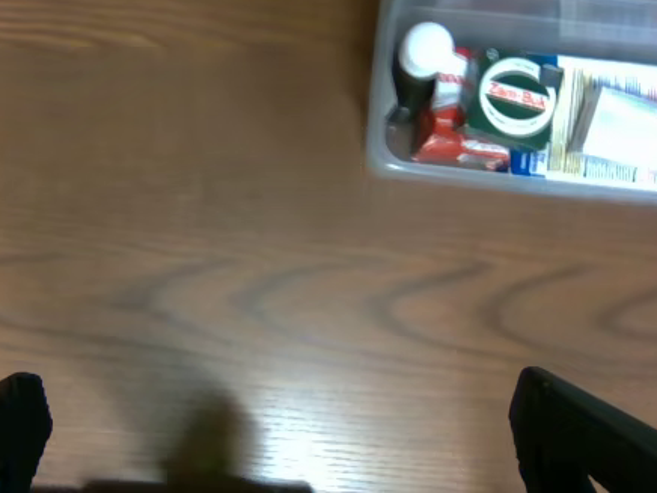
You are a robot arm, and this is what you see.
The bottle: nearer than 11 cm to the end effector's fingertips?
No.
